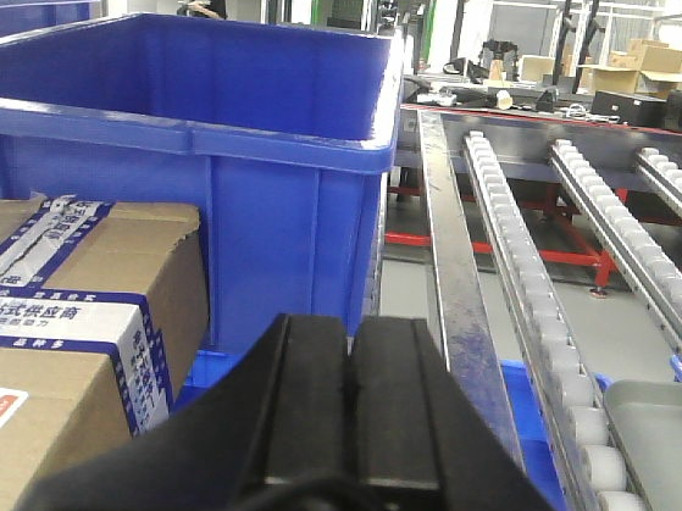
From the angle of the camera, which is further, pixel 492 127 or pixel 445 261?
pixel 492 127

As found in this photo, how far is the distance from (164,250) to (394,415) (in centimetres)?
26.4

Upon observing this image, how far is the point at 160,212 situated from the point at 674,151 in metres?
1.040

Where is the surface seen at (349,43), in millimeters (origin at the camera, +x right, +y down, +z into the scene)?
(10, -256, 717)

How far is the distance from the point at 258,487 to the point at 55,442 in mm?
189

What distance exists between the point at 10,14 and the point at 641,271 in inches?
30.59

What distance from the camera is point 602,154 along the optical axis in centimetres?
114.6

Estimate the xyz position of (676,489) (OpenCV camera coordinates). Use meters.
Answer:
(0.209, 0.146, 0.387)

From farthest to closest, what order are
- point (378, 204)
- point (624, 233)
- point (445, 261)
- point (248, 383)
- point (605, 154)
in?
point (605, 154)
point (624, 233)
point (445, 261)
point (378, 204)
point (248, 383)

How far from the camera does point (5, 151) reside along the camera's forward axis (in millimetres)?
359

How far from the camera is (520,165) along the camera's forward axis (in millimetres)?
1142

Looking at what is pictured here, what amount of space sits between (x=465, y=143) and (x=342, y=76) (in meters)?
0.433

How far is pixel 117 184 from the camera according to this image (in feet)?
1.200

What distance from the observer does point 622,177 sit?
1145 mm

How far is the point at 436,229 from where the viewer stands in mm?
667

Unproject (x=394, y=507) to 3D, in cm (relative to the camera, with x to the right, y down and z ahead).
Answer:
(0.6, 3.0, 7.4)

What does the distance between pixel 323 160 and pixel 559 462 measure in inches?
10.45

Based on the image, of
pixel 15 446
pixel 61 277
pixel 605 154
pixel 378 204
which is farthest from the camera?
pixel 605 154

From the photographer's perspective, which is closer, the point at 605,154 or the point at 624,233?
the point at 624,233

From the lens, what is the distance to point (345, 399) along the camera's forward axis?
0.094 metres

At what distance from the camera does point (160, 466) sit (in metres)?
0.070

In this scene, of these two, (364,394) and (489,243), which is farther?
(489,243)

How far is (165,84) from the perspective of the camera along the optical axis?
0.764 m
